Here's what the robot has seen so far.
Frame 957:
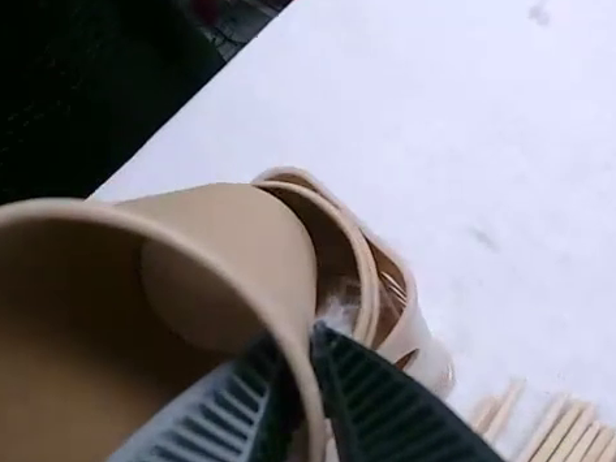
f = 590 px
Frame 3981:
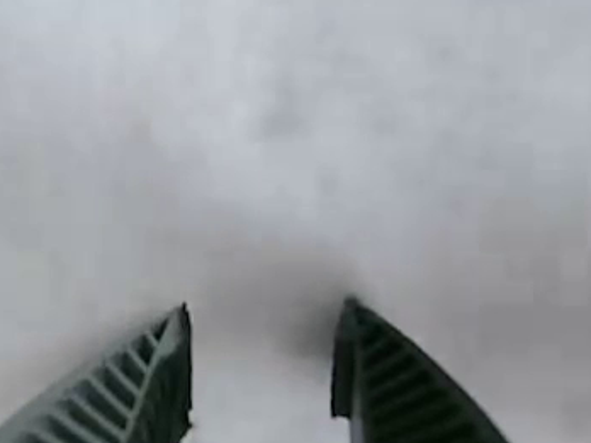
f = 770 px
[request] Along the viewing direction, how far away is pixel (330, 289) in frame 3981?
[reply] approx. 14.2 centimetres
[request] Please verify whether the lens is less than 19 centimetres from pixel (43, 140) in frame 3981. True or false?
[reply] true
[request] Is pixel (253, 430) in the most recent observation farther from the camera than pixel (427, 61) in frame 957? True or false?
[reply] false
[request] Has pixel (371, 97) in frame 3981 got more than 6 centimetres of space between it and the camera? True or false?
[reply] true
